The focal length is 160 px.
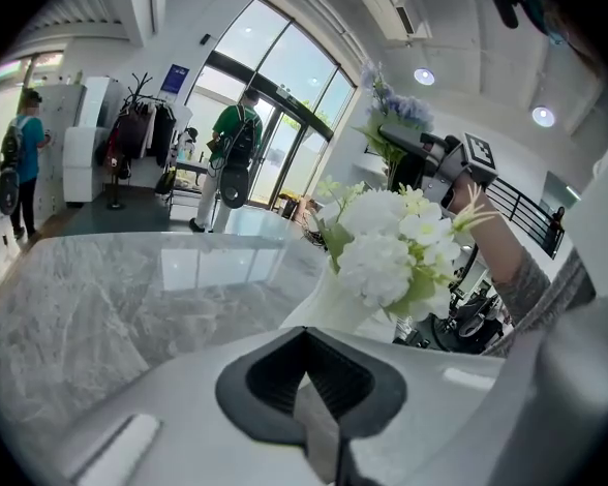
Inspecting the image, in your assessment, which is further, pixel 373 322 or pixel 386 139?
pixel 373 322

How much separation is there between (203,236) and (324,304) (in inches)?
20.82

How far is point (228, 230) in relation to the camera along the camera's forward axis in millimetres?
2205

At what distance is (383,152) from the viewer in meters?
0.23

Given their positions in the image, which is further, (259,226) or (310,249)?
(259,226)

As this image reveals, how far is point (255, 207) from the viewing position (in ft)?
12.59

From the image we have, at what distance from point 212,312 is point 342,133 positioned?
16.013 ft

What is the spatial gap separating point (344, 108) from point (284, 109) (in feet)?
6.44

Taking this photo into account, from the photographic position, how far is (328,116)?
3537 millimetres

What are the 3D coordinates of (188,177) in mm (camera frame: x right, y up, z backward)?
(-1852, 1081, -2095)

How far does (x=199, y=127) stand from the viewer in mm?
2176

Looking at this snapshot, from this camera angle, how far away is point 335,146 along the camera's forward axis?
3886 mm

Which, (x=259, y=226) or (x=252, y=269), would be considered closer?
(x=252, y=269)

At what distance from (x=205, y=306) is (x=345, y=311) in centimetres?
30.0

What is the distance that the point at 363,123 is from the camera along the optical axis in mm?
3928

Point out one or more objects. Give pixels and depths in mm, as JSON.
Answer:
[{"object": "vase", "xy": [326, 300], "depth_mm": 145}]

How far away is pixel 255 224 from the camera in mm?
2845

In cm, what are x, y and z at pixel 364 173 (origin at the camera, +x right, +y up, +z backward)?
(217.0, 253.0, -520.5)
